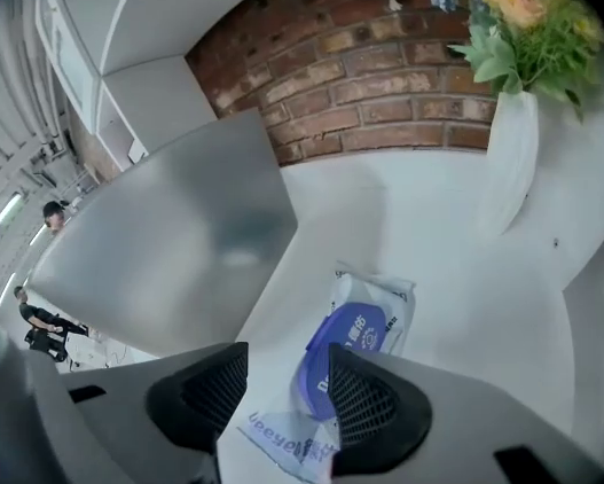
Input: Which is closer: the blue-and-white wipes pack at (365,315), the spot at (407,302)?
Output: the blue-and-white wipes pack at (365,315)
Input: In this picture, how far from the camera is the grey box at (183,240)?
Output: 145 mm
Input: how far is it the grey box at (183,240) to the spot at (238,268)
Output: 85 mm
